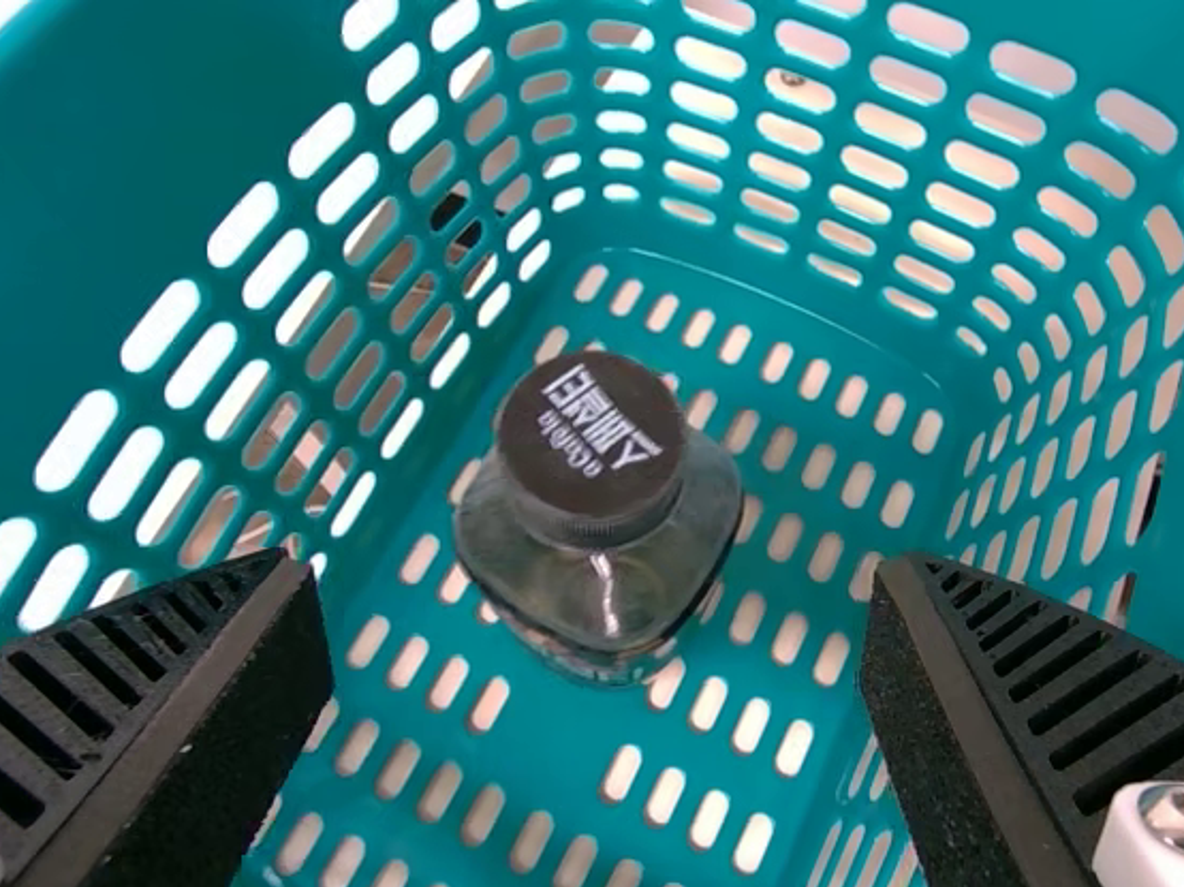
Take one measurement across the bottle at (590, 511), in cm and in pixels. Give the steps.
Actual size ≈ 6.3 cm
Endpoints: (485, 459), (715, 573)
Size in pixels = √((715 - 485)² + (573 - 459)²) = 257 px
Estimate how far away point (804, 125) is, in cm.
30.1
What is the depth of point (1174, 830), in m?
0.063
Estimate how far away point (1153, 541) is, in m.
0.184
